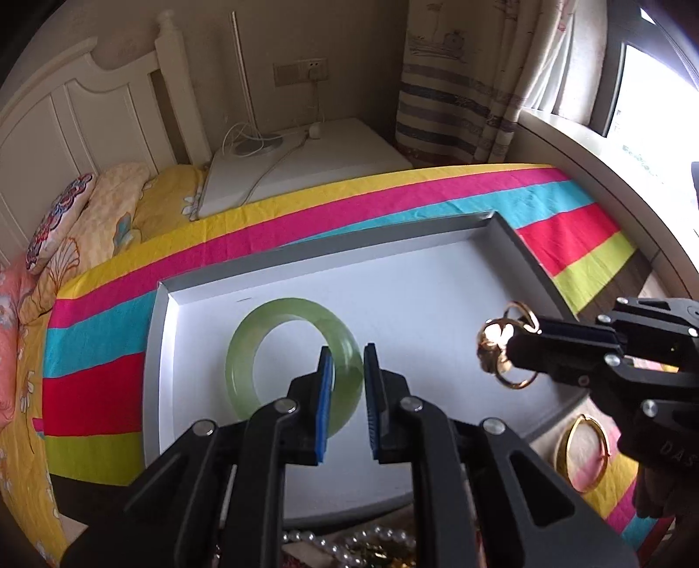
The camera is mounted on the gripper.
How far into the scene is the spot at <403, 100>, counting from the camera?
The estimated depth of the spot at <403, 100> from the camera is 23.2 inches.
Give me the range from the camera to the grey tray seen at <437, 306>.
In this image, the depth of the grey tray seen at <437, 306> is roughly 7.1 inches.
Estimate the camera's range to the striped bedspread seen at <568, 236>.
The striped bedspread seen at <568, 236> appears at a camera distance of 8.8 inches.
Need depth of the white bedside table seen at <297, 171> from the camera.
The white bedside table seen at <297, 171> appears at a camera distance of 22.3 inches.
Distance of the spot at <442, 443> from the lens?
The camera depth at the spot at <442, 443> is 2.2 inches.
